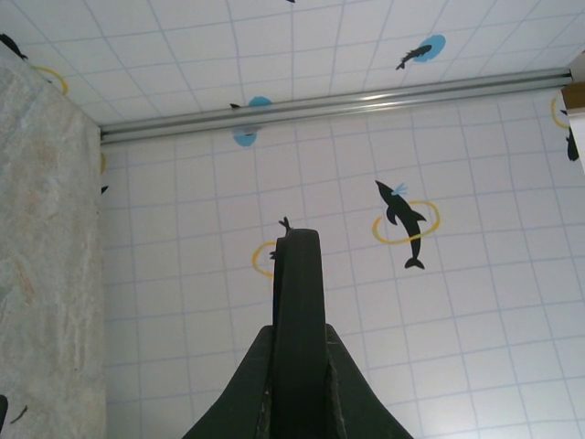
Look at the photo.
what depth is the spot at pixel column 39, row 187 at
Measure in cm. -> 47.4
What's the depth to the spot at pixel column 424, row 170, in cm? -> 71.9
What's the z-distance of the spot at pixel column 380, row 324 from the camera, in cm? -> 66.3
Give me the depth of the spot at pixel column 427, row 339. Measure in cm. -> 65.8
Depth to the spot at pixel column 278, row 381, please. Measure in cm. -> 7.2
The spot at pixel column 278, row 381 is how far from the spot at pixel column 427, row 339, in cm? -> 66.5
